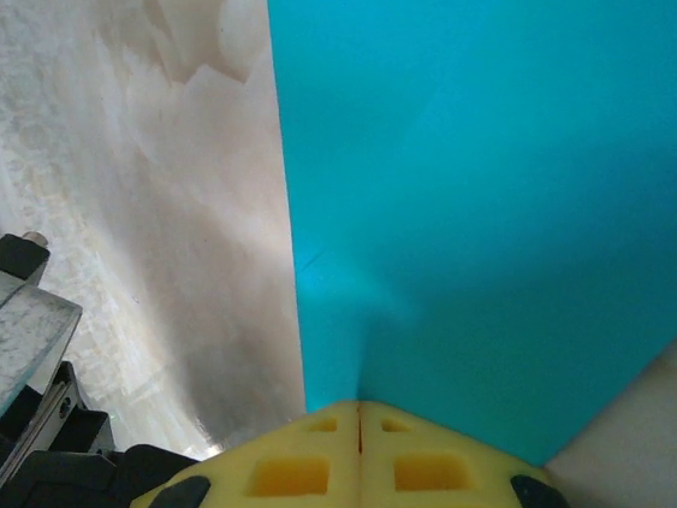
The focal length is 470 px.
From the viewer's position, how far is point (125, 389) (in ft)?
0.893

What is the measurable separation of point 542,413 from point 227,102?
82 millimetres

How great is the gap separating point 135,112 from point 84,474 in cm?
9.7

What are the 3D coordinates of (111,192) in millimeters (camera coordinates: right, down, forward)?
(-86, -23, 181)

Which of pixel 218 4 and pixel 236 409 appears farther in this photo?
pixel 236 409

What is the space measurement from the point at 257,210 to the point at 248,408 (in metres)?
0.067

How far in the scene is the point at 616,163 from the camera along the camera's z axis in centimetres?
4.6

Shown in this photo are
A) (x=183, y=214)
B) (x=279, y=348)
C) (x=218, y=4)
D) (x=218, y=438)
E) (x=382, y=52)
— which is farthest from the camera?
(x=218, y=438)

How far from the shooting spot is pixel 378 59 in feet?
0.209

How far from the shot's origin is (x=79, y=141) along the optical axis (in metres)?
0.193

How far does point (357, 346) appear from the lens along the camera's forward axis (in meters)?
0.086

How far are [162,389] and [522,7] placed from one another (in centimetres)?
20.3

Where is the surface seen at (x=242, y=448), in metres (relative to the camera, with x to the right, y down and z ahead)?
(-0.015, 0.030, 0.073)

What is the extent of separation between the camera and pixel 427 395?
3.01 inches

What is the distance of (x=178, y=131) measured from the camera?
121 millimetres

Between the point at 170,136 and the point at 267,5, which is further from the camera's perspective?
the point at 170,136

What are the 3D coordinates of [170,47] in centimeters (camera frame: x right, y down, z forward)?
(-4.0, -4.9, 11.1)

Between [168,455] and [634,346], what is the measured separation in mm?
116

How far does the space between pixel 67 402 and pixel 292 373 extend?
7.9cm

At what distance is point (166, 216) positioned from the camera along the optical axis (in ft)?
0.474

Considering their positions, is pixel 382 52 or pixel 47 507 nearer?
pixel 382 52

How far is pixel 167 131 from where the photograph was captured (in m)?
0.126

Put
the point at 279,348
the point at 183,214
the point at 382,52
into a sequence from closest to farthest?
the point at 382,52 → the point at 279,348 → the point at 183,214
